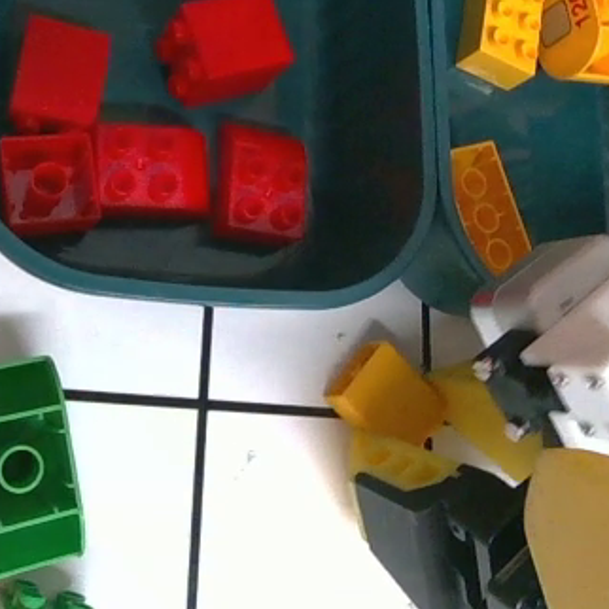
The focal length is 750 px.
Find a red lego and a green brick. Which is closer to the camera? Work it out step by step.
Red lego: at (224, 48), depth ≈ 28.4 cm
Green brick: at (10, 407), depth ≈ 22.4 cm
Comparison: 22.4 < 28.4
Closer: green brick
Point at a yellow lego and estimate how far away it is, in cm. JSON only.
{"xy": [594, 17], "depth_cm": 34.3}
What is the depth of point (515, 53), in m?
0.350
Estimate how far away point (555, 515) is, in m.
0.088
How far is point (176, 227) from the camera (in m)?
0.292
